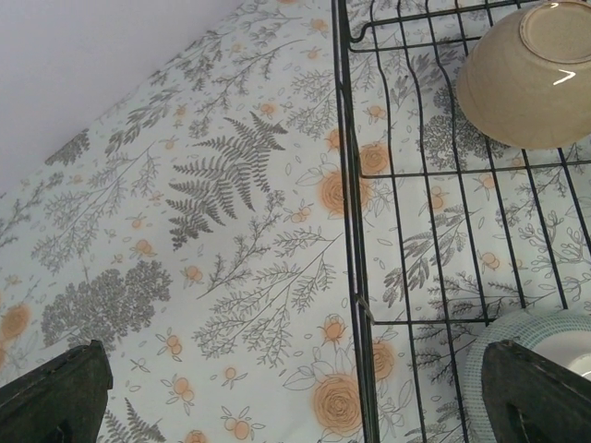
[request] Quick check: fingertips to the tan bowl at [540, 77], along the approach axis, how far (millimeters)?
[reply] roughly 218 mm
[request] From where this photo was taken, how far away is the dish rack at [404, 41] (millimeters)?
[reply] roughly 401 mm
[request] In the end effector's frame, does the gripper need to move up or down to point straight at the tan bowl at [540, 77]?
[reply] up
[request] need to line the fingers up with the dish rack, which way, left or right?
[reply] right
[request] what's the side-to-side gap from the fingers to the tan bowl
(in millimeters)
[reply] 170 mm right
